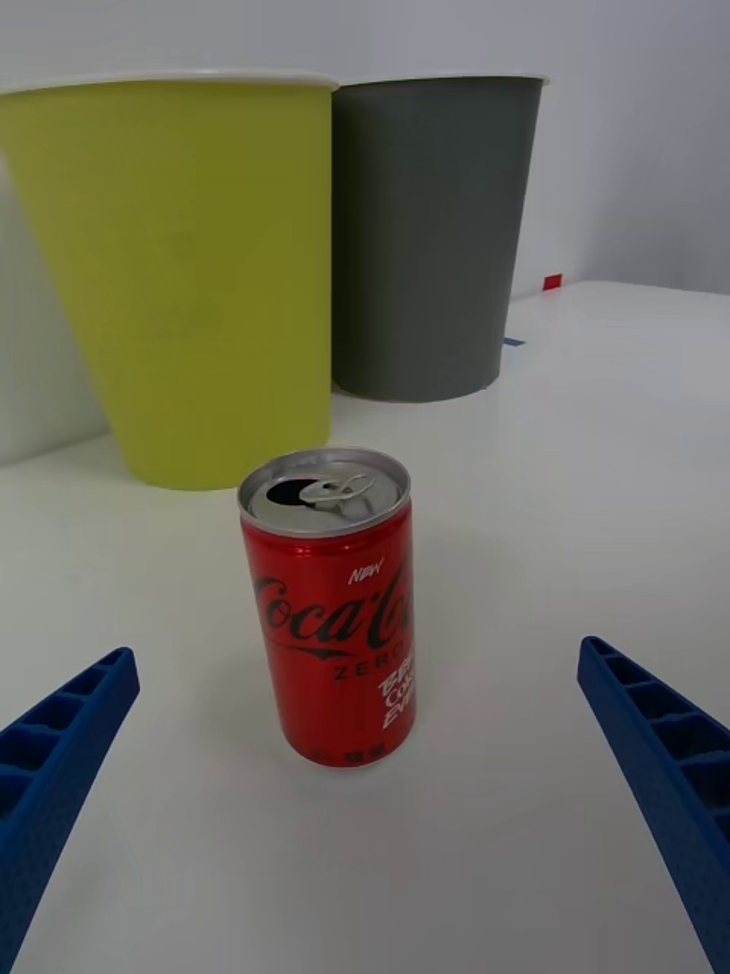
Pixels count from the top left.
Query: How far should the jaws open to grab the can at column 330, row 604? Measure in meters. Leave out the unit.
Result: 0.049
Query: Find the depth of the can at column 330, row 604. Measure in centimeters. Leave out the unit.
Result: 17.0
